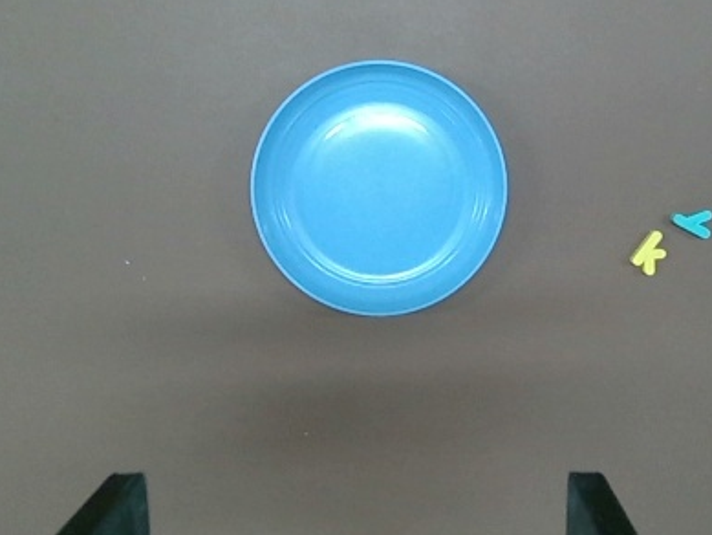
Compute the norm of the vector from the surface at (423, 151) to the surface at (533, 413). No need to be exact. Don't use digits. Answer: nine inches
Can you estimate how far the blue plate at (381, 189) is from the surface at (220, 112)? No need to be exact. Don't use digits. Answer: six inches
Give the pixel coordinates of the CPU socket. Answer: CPU socket not found
